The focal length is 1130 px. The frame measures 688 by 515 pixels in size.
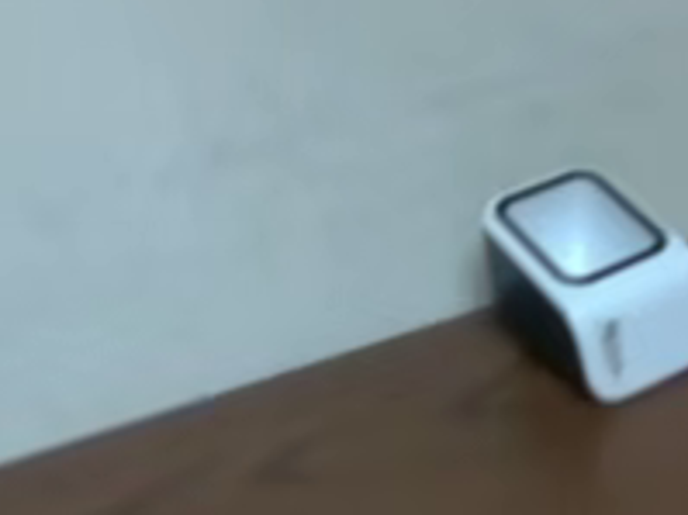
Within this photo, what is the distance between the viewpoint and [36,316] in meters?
0.65

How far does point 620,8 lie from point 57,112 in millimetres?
331

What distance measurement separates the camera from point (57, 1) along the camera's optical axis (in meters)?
0.59

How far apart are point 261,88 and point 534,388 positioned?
22.6cm

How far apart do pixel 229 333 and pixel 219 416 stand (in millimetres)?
51

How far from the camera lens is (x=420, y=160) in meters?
0.67

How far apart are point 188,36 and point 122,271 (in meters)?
0.14

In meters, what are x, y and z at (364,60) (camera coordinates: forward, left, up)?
(0.640, -0.013, 0.112)

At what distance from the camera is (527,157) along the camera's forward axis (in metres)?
0.69

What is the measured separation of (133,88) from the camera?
61.7 cm

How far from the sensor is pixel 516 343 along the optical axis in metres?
0.66

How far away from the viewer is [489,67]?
659 mm

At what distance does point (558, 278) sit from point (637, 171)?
0.540ft

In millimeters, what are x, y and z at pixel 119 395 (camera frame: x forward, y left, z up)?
(682, 131, -82)

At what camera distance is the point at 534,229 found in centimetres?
60.9

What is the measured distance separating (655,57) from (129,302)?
35.0 cm

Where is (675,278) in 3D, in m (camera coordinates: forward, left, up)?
(0.571, -0.173, -0.011)

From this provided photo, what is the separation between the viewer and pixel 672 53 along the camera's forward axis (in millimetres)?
684
